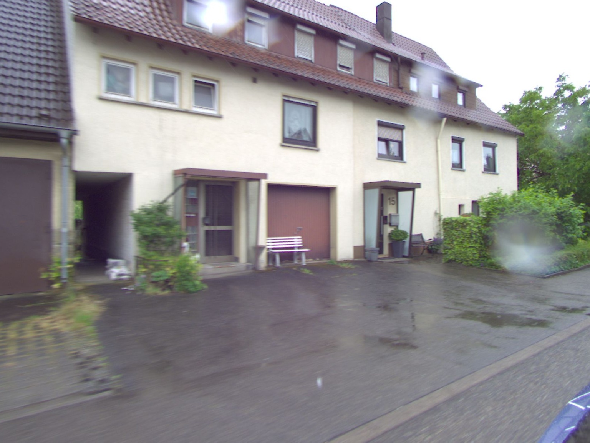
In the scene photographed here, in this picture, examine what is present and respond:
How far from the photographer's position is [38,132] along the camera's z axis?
6.93 m

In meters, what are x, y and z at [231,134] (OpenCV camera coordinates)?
(-1.63, -2.13, 9.64)

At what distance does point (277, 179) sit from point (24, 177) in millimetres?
5814

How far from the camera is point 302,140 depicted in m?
10.9

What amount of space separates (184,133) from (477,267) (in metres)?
8.49

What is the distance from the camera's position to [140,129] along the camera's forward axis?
27.3 ft

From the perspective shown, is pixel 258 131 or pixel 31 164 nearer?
pixel 31 164

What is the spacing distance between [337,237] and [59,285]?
7428 millimetres

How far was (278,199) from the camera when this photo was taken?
10787 mm

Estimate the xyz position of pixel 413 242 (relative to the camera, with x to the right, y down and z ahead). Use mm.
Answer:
(4148, 710, 13696)

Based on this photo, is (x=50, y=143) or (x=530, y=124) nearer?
(x=50, y=143)

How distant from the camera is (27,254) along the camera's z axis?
7169mm

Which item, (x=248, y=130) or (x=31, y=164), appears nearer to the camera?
(x=31, y=164)

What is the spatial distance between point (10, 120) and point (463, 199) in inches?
577

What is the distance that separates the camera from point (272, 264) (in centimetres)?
1036

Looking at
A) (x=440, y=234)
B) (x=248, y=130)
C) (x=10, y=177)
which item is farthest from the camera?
(x=440, y=234)

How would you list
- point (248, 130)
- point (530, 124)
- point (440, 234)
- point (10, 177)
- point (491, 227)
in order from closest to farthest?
point (10, 177)
point (248, 130)
point (491, 227)
point (440, 234)
point (530, 124)

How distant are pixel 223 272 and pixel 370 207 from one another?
5.42 metres

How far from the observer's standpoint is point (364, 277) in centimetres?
915

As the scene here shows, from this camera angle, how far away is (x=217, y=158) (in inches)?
371

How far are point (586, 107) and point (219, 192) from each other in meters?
23.3

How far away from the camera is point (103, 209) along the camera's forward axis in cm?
1166

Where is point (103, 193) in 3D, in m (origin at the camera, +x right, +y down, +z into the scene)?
(-5.97, -0.84, 11.59)
